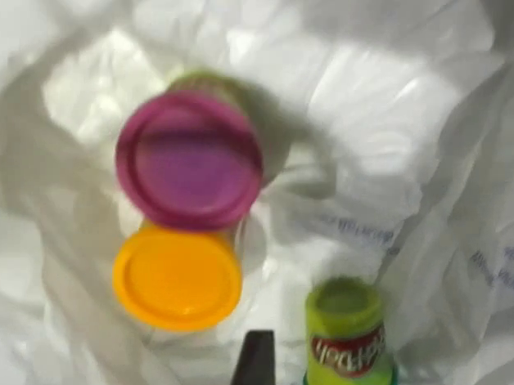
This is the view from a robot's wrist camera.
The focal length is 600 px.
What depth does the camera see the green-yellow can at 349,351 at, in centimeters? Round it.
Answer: 29 centimeters
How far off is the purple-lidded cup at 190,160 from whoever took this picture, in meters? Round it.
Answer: 0.21 meters
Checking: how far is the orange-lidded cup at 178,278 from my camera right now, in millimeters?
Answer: 240 millimeters
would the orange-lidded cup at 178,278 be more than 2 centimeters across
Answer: yep
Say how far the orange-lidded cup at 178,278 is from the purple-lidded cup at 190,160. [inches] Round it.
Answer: 2 inches
